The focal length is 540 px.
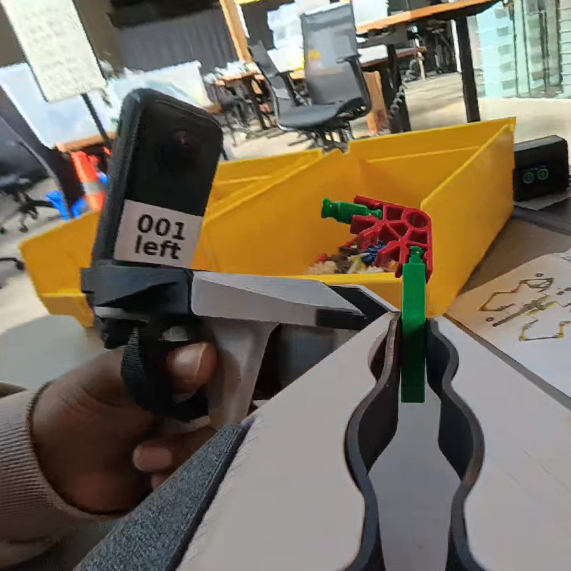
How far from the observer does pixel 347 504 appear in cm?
7.6

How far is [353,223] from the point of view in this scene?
0.163 metres

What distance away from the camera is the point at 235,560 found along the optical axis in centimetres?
7.1

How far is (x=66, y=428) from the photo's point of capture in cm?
27.2

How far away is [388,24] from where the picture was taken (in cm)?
338.5

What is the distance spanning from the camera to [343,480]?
0.081 meters

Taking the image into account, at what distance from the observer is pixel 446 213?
41.8 centimetres

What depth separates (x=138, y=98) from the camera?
27.9cm

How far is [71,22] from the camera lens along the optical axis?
2.249 meters

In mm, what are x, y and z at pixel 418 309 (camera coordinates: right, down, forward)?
(35, 7, 136)

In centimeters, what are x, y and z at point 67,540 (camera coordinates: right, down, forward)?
(-12.6, 15.7, 34.3)

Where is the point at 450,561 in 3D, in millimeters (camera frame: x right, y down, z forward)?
(24, 41, 71)
